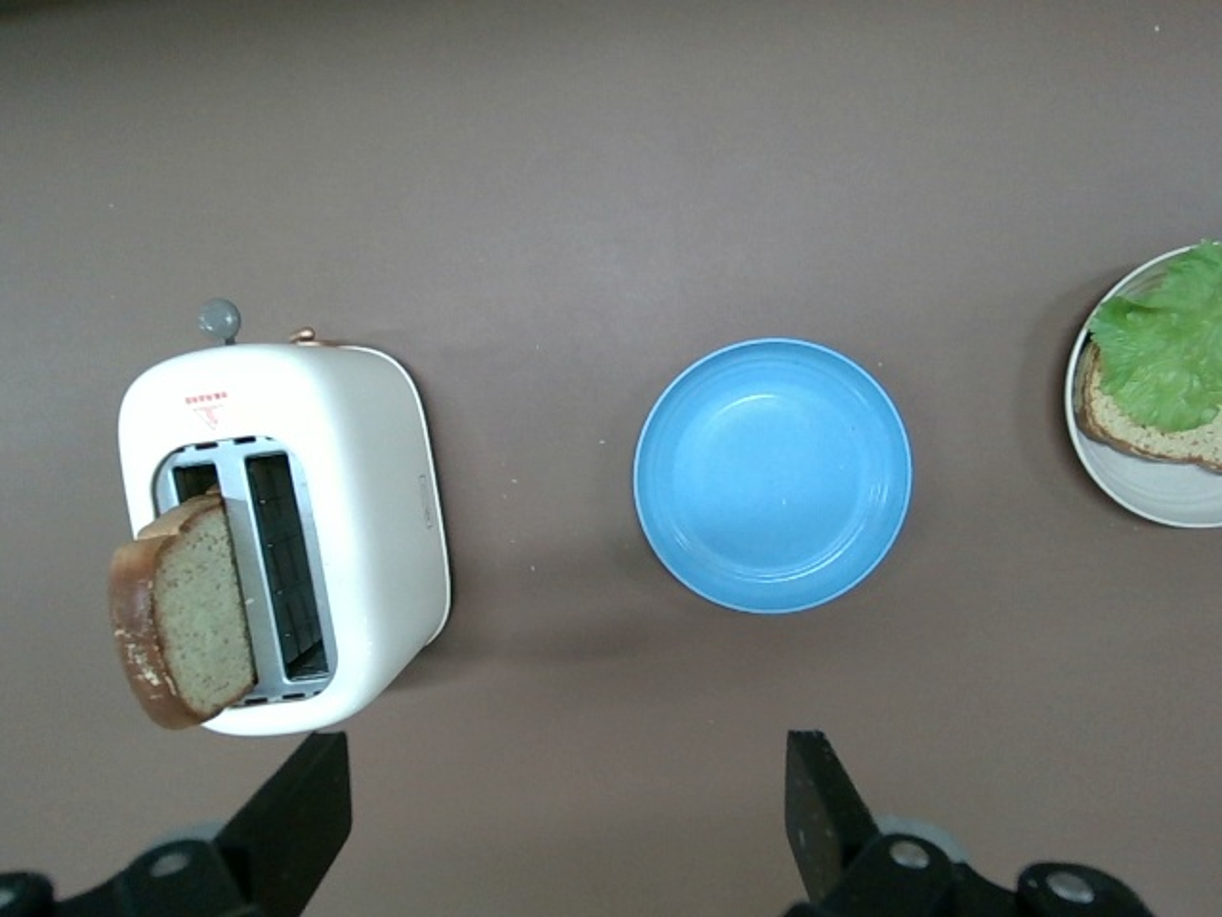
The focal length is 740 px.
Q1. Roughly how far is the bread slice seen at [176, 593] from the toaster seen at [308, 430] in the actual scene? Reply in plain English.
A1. Straight-line distance, the bread slice seen at [176, 593] to the toaster seen at [308, 430]: 10.3 centimetres.

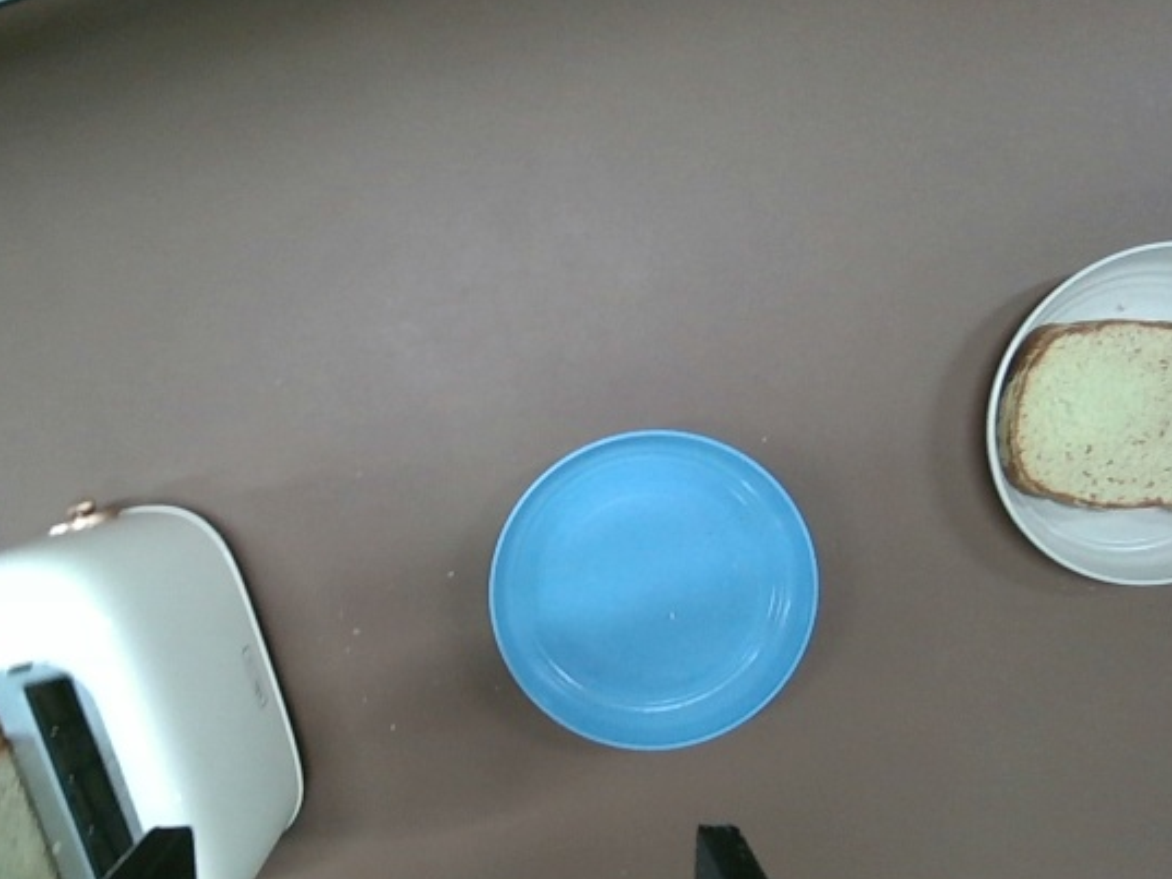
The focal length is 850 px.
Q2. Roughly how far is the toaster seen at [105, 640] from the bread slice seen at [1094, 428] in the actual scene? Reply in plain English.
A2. Straight-line distance, the toaster seen at [105, 640] to the bread slice seen at [1094, 428]: 55.5 centimetres.

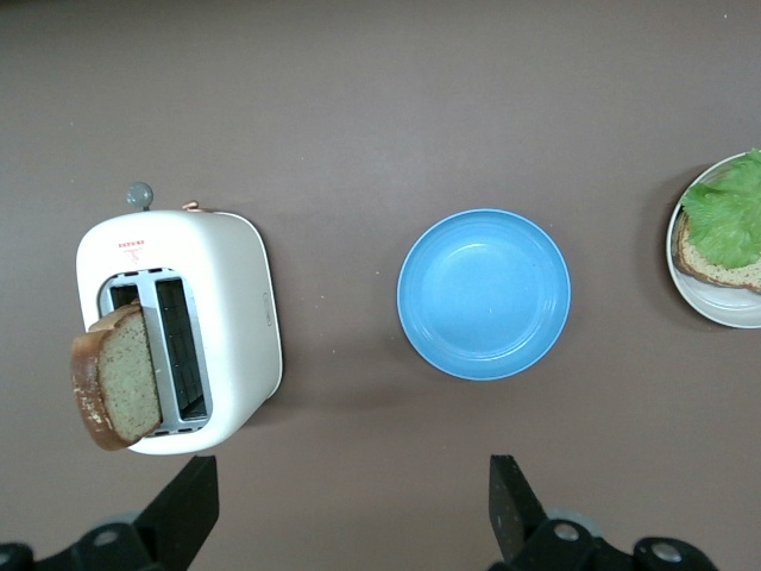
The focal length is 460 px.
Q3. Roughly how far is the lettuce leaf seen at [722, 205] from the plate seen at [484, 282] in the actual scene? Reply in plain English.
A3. Straight-line distance, the lettuce leaf seen at [722, 205] to the plate seen at [484, 282]: 26.9 centimetres.

